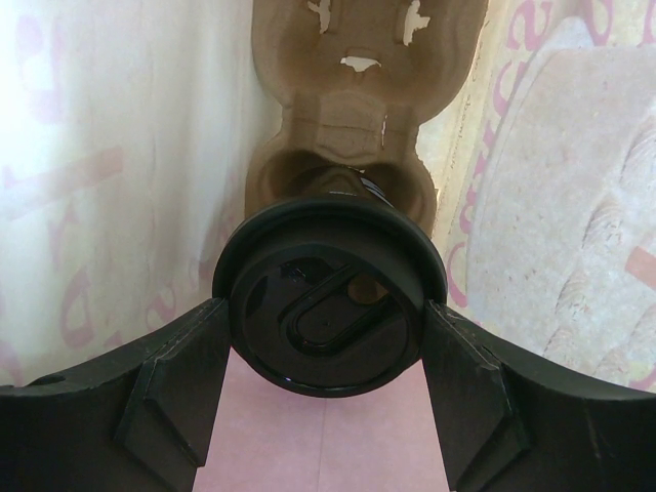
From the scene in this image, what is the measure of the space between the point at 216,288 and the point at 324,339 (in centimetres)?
4.3

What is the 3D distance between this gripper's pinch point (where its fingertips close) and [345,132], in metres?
0.082

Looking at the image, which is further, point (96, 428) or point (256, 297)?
point (256, 297)

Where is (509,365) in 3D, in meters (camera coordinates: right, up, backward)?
(0.039, -0.026, -0.085)

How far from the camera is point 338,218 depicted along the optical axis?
13.8 centimetres

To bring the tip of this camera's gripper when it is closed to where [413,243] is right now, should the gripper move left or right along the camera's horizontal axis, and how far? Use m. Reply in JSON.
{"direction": "right", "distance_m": 0.033}

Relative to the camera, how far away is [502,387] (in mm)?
81

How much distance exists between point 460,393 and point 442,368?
0.67 inches

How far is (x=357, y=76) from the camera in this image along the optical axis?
186 mm

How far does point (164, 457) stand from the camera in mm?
89

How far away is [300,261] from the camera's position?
136 mm

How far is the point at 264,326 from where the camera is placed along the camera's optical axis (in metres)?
0.145

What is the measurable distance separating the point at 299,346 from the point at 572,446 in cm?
10.0

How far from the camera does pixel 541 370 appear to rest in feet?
0.272

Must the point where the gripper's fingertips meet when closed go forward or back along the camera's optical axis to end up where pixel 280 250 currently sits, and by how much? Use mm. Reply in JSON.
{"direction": "back", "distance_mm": 19}

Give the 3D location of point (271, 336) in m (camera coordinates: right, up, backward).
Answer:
(-0.020, -0.033, -0.146)

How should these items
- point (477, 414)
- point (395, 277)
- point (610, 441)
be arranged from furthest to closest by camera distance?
point (395, 277) → point (477, 414) → point (610, 441)

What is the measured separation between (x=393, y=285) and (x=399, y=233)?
2.0 centimetres

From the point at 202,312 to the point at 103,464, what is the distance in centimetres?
6.5

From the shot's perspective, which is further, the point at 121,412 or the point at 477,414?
the point at 477,414

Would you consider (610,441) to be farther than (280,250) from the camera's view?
No

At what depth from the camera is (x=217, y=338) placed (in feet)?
0.433

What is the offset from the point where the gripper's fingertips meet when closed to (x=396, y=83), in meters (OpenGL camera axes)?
(0.035, 0.093, -0.036)

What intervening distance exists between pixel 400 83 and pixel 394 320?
4.39 inches

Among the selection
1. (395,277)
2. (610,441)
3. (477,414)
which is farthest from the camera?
(395,277)

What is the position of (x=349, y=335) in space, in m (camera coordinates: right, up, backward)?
(0.008, -0.033, -0.145)

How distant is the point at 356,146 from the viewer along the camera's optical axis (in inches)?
7.50
